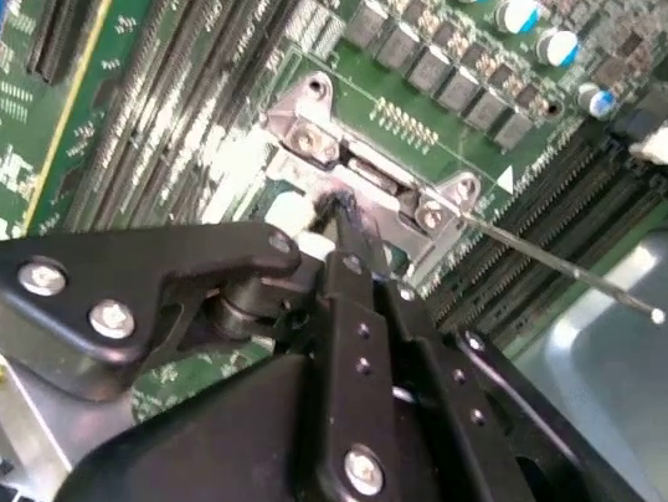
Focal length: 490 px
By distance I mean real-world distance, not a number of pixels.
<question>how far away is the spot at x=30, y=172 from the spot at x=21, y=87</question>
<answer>2.7 cm.</answer>
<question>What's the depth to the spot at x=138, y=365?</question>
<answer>7.1 cm.</answer>
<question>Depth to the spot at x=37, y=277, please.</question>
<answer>7.0 cm.</answer>
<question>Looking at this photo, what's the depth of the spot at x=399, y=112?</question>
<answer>14.7 cm.</answer>
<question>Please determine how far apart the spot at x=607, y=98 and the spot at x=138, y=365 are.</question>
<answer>13.8 cm.</answer>
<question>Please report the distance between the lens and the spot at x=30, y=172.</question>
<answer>15.4 cm.</answer>
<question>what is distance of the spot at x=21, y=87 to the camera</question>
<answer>14.1 cm.</answer>
